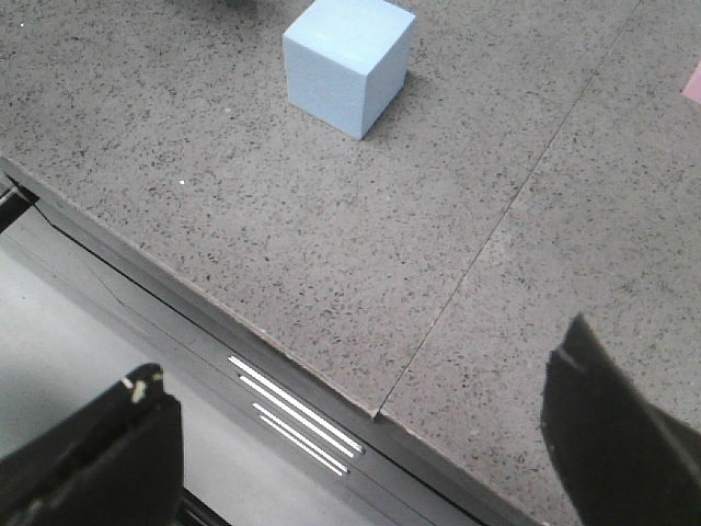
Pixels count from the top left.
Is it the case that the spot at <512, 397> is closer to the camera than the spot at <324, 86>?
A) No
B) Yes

B

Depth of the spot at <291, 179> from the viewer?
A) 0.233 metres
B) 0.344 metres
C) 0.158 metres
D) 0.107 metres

B

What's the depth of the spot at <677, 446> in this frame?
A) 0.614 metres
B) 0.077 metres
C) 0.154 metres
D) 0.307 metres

B

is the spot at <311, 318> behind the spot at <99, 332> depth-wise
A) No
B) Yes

A

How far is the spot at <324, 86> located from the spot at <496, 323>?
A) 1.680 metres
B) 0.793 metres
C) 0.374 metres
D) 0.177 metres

D

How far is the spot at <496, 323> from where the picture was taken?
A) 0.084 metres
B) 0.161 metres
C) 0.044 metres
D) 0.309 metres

D

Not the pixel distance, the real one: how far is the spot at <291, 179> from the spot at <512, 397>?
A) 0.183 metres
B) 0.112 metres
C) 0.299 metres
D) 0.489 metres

A

